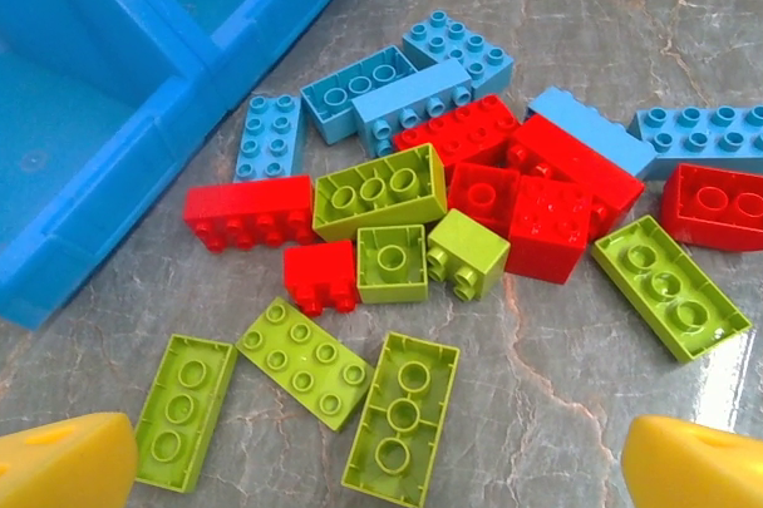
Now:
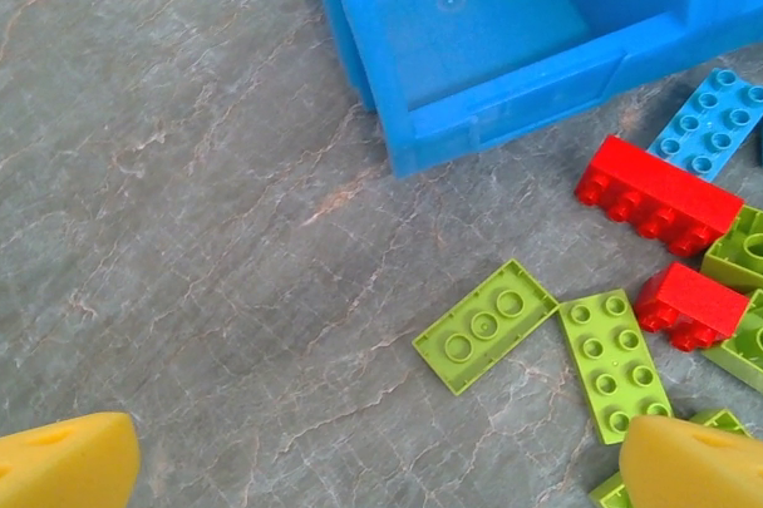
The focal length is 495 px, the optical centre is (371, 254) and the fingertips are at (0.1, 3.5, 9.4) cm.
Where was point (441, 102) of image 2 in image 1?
[14, 241]
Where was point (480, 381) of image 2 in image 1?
[210, 461]
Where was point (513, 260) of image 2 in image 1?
[175, 335]
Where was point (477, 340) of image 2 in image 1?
[179, 426]
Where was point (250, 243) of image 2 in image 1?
out of view
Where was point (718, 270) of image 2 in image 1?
[330, 233]
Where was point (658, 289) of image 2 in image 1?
[285, 278]
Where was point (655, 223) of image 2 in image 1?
[270, 231]
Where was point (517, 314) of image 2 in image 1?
[203, 377]
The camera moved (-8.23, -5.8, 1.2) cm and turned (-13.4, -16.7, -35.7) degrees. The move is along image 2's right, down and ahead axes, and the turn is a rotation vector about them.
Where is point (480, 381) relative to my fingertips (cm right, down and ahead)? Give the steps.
Match in image 1: (210, 461)
Lens distortion: small
With the camera's turn undone = (210, 461) rotated by (13.4, 16.7, 35.7) degrees = (309, 257)
Shift in x = 309 - 480 = -171 px
Pixels from centre = 309 - 371 = -62 px
Depth = (focal length * move right - pixels from centre * move ahead) / shift = (495 * (-8.23) - (-62) * 1.2) / (-171) = (-4073.85 - (-74.4)) / (-171) = -3999.45 / (-171) = 23.4 cm
Right of the camera = (x - centre x) * depth / focal length = (480 - 371) * 23.4 / 495 = 5.2 cm
Down from the camera = (y - centre y) * depth / focal length = (381 - 254) * 23.4 / 495 = 6.0 cm
From the fingertips = (right, down, depth) - fingertips = (5.2, 6.0, 23.4) - (0.1, 3.5, 9.4) = (5.1, 2.5, 14.0) cm
If I closed now, would that point be between the fingertips? no
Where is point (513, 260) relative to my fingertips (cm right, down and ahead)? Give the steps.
Match in image 1: (175, 335)
Lens distortion: small
With the camera's turn undone = (175, 335) rotated by (13.4, 16.7, 35.7) degrees = (344, 144)
Shift in x = 344 - 513 = -169 px
Pixels from centre = 344 - 371 = -27 px
Depth = (focal length * move right - pixels from centre * move ahead) / shift = (495 * (-8.23) - (-27) * 1.2) / (-169) = (-4073.85 - (-32.4)) / (-169) = -4041.45 / (-169) = 23.9 cm
Right of the camera = (x - centre x) * depth / focal length = (513 - 371) * 23.9 / 495 = 6.9 cm
Down from the camera = (y - centre y) * depth / focal length = (260 - 254) * 23.9 / 495 = 0.3 cm
From the fingertips = (right, down, depth) - fingertips = (6.9, 0.3, 23.9) - (0.1, 3.5, 9.4) = (6.8, -3.2, 14.5) cm
If I closed now, would that point be between the fingertips? no
